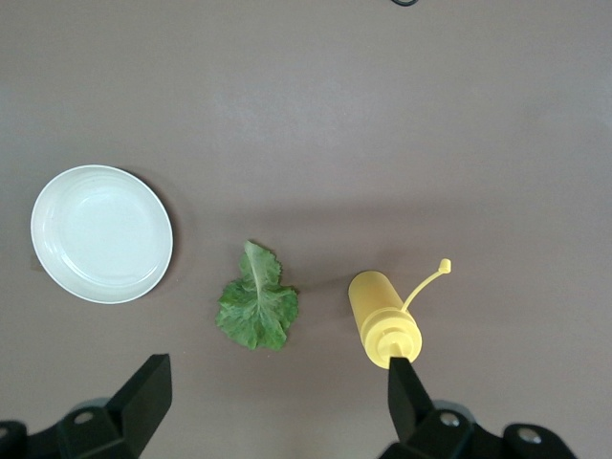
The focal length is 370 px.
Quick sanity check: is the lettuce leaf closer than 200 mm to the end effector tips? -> No.
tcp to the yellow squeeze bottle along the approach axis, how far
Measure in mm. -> 220 mm.
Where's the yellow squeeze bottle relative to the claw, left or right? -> Right.
